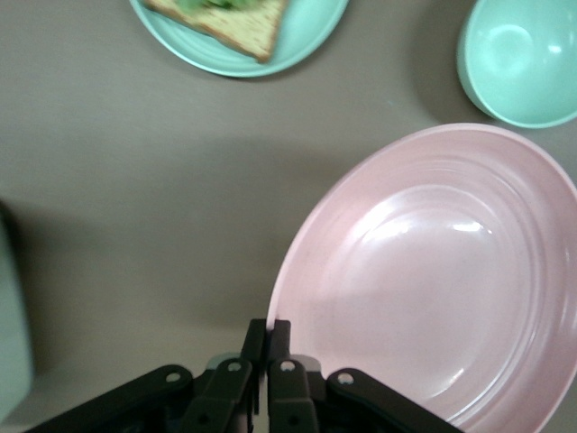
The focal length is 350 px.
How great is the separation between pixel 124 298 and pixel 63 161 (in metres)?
0.16

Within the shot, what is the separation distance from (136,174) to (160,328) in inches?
6.93

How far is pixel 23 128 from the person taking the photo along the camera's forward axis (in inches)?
13.45

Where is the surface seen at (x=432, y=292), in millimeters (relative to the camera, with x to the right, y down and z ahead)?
(79, 41, 196)

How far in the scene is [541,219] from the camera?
18.9 centimetres

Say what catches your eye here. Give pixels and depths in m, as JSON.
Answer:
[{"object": "green bowl", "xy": [523, 59], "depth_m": 0.325}, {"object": "green plate", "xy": [306, 46], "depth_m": 0.311}, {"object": "pink plate", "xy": [433, 279], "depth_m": 0.194}]

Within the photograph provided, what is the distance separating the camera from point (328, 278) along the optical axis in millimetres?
180

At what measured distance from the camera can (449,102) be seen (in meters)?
0.34

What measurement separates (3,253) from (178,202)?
0.590 ft

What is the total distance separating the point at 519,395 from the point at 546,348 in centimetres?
3.2

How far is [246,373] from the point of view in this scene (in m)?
0.12

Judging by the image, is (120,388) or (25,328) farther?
(25,328)

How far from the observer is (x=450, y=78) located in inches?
13.31

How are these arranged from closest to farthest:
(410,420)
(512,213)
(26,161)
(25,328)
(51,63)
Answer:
(410,420) → (512,213) → (51,63) → (26,161) → (25,328)

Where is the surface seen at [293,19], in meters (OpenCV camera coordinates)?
(0.002, -0.182, 0.315)

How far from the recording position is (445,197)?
18.4 cm

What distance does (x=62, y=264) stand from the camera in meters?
0.38

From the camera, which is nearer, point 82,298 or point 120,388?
point 120,388
